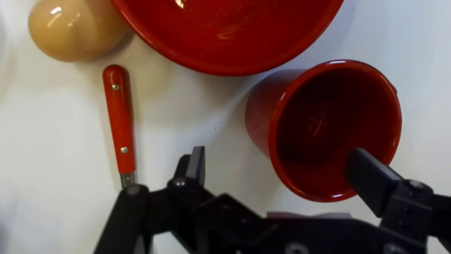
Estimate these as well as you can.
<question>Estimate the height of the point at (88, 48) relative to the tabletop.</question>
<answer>3.0 centimeters.</answer>
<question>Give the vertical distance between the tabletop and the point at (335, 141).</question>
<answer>3.6 centimeters.</answer>
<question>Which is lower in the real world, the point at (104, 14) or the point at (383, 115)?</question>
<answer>The point at (104, 14).</answer>
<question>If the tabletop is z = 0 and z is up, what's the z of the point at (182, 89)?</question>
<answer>0.0 centimeters.</answer>
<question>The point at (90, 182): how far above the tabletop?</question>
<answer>0.0 centimeters.</answer>
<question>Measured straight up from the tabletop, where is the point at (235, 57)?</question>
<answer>3.8 centimeters.</answer>
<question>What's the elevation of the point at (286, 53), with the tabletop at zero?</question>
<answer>5.4 centimeters.</answer>
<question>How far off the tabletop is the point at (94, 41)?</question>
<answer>3.1 centimeters.</answer>
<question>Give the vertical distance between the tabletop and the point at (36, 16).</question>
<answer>3.7 centimeters.</answer>
